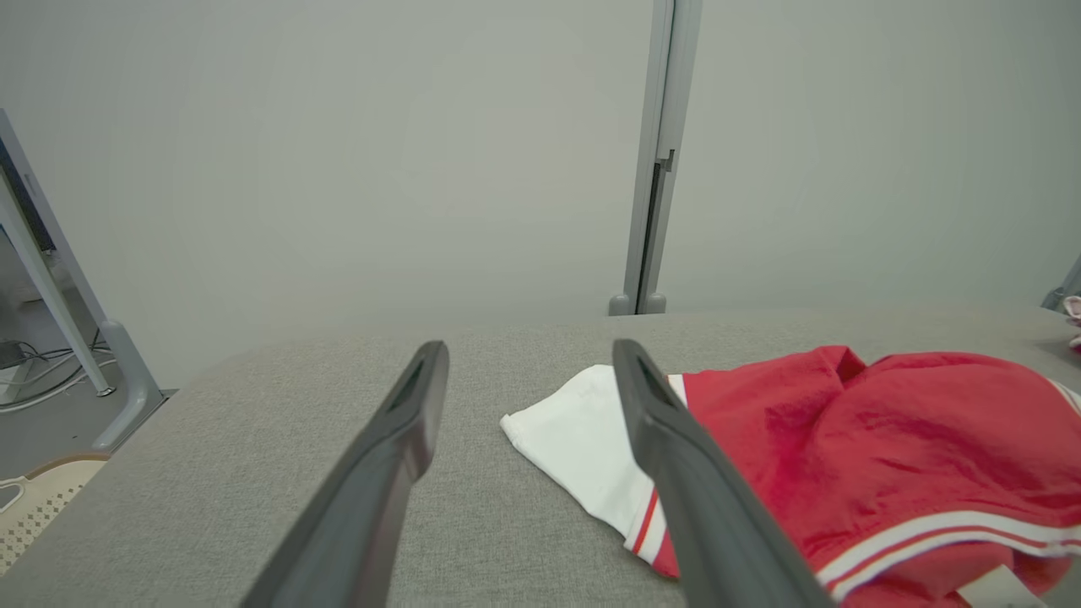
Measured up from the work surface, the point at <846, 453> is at 3.8 centimeters.
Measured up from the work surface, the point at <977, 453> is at 4.1 centimeters.
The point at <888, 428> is 4.6 centimeters above the work surface.
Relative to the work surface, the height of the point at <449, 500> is 0.0 centimeters.
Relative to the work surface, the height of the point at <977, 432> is 5.0 centimeters.
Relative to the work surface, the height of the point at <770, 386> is 4.8 centimeters.
